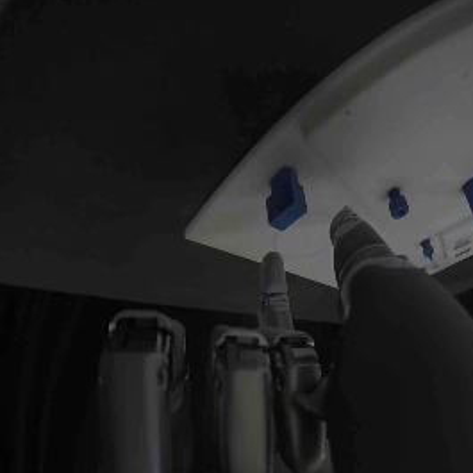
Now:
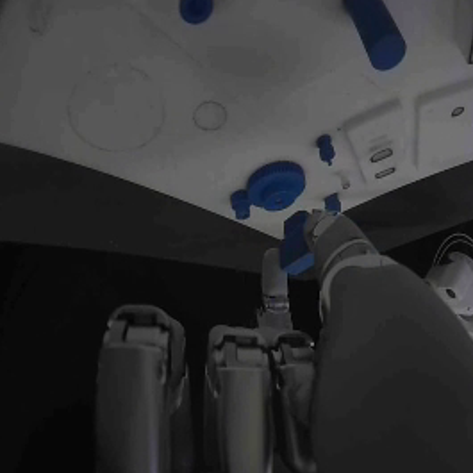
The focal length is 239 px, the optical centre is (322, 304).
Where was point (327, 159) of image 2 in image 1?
[428, 255]
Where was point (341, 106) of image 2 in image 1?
[442, 222]
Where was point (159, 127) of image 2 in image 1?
[328, 242]
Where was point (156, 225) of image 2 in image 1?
[290, 295]
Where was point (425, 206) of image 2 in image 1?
out of view
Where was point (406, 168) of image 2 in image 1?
out of view
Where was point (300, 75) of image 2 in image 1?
[428, 219]
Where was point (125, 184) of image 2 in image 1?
[285, 272]
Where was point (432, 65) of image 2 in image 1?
out of view
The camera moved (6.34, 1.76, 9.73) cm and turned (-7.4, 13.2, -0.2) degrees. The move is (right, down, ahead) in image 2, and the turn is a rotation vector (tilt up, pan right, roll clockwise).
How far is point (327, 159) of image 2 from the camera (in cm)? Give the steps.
In image 1: (428, 255)
Lens distortion: too large to triangulate
Depth: about 19.7 cm
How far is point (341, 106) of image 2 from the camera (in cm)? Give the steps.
In image 1: (442, 222)
Lens distortion: too large to triangulate
Depth: about 16.4 cm
